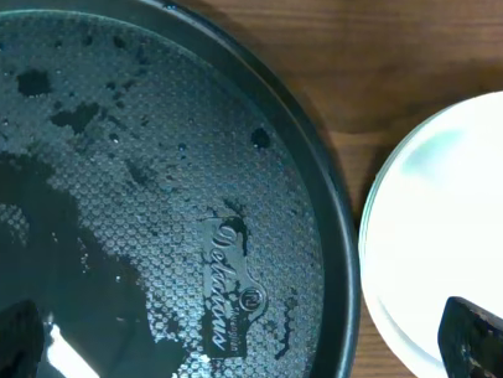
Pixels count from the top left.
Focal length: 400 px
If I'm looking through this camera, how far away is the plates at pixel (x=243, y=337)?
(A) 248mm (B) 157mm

A

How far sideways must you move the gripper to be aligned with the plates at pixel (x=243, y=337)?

right by 6mm

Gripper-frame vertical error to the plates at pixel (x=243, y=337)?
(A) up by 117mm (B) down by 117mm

B

